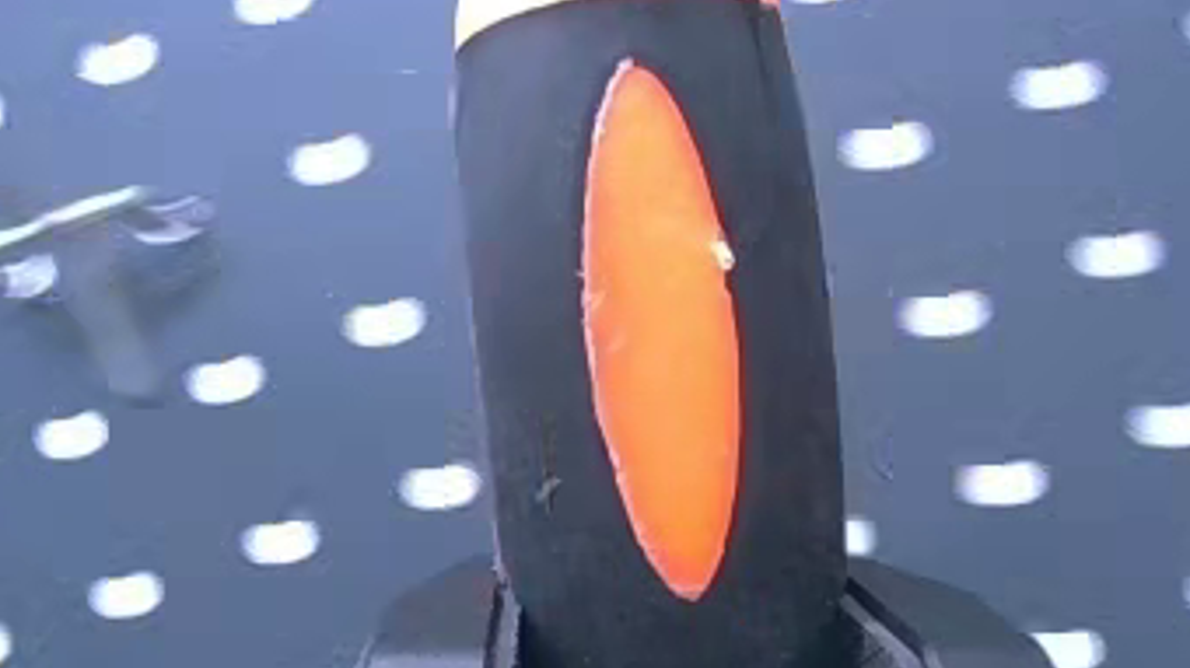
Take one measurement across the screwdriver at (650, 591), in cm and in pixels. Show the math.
True size ≈ 2.1 cm
Endpoints: (520, 605), (844, 571)
Apparent size = √((844 - 520)² + (605 - 571)²) = 326 px
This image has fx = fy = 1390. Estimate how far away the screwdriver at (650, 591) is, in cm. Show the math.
Distance = focal length × true size / apparent size = 1390 × 2.1 / 326 = 9.0 cm
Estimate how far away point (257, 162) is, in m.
0.172
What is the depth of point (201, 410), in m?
0.172
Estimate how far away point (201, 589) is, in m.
0.172
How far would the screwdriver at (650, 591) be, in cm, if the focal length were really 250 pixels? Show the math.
Distance = focal length × true size / apparent size = 250 × 2.1 / 326 = 1.6 cm
